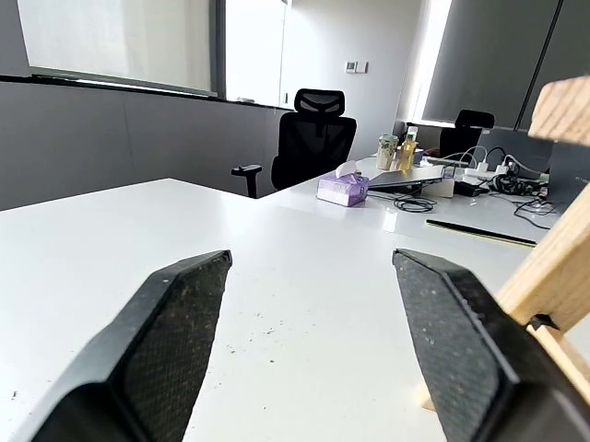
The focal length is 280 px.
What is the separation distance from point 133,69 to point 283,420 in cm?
160.5

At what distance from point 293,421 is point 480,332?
189mm

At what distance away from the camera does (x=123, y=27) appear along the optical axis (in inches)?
47.23

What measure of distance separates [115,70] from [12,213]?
1.07m

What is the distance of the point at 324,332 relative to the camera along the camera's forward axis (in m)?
0.28

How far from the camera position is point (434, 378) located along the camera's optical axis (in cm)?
7.2

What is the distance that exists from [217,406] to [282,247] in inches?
10.73

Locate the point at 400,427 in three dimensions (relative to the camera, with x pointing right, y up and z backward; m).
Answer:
(0.069, -0.136, -0.203)

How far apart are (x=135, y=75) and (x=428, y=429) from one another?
1.66m

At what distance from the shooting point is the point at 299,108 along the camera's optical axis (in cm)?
169.8

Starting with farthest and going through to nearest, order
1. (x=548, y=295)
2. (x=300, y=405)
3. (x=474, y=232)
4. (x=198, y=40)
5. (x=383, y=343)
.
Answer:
(x=198, y=40), (x=474, y=232), (x=383, y=343), (x=300, y=405), (x=548, y=295)

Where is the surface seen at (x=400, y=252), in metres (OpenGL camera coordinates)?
(0.033, -0.005, -0.096)

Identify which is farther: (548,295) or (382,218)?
(382,218)

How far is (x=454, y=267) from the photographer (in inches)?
2.88

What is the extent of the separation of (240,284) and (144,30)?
1.53 meters

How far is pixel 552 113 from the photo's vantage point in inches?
5.47

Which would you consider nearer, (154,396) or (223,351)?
(154,396)

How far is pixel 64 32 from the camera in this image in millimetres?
1015

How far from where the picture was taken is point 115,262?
1.189ft

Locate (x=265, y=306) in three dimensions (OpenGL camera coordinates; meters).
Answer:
(-0.045, -0.076, -0.315)

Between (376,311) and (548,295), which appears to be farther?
(376,311)

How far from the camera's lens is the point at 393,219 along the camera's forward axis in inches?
25.65

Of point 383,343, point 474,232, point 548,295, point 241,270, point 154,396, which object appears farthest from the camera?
point 474,232
